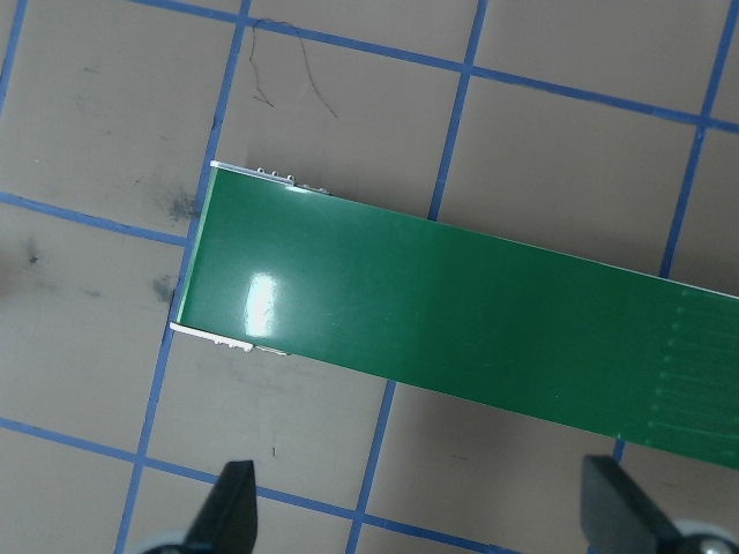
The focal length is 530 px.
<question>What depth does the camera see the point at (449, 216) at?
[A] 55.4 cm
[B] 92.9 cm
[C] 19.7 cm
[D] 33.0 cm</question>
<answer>A</answer>
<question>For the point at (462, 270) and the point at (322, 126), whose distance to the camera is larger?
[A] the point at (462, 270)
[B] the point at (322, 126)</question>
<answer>B</answer>
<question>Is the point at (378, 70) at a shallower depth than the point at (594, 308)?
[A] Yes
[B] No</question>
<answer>B</answer>
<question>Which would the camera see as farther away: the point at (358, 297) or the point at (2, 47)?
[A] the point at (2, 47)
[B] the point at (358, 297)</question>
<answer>A</answer>
